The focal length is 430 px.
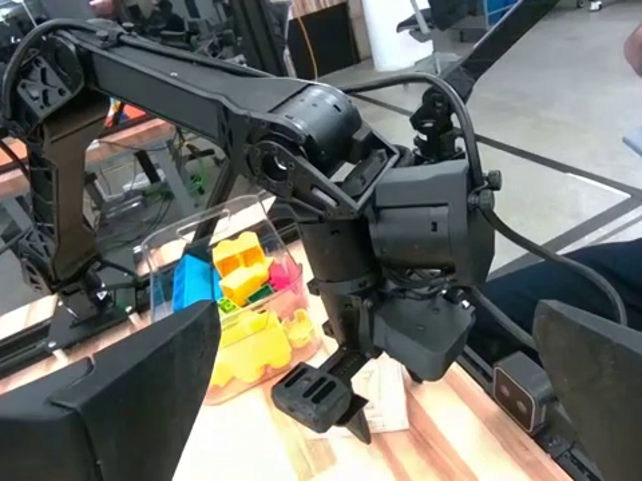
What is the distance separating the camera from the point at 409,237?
0.262 m

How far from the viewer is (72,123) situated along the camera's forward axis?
1.291 ft

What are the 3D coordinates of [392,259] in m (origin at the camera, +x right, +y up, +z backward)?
(0.046, -0.013, -0.278)

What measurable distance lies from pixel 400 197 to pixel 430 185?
0.020m

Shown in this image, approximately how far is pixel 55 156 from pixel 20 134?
0.033 meters

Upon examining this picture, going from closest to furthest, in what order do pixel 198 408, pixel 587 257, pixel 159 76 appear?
1. pixel 198 408
2. pixel 159 76
3. pixel 587 257

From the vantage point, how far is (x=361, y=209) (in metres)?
0.267

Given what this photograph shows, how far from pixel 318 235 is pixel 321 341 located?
0.229 m

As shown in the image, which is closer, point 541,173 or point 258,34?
point 258,34

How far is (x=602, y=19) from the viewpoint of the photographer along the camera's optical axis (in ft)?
14.012

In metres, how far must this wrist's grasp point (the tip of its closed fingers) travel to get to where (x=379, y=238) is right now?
0.169

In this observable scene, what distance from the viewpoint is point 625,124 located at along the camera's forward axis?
2404 millimetres

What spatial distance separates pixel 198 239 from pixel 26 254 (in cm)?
21.0

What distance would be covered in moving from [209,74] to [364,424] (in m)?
0.294

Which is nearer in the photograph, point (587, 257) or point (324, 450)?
point (324, 450)

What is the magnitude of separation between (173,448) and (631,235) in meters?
2.029

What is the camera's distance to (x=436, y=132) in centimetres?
72.1

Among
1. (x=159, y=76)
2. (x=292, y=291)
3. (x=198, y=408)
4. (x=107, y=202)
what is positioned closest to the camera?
(x=198, y=408)

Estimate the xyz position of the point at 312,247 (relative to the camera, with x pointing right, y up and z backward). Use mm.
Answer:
(-6, -5, -306)

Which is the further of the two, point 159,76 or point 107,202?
point 107,202

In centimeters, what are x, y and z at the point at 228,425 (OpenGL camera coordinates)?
(-9.3, -18.6, -43.7)

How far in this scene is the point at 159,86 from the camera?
0.306 m

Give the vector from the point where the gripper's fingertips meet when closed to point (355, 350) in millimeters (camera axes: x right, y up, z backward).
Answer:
(11, -66, -226)

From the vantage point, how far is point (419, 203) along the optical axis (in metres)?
0.260

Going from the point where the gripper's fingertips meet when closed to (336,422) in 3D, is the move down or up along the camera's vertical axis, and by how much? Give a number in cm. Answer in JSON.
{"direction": "down", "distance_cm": 10.9}

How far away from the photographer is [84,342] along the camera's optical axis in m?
0.629

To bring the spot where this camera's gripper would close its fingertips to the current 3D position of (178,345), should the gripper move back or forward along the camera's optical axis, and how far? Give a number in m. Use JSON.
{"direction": "back", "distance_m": 0.024}
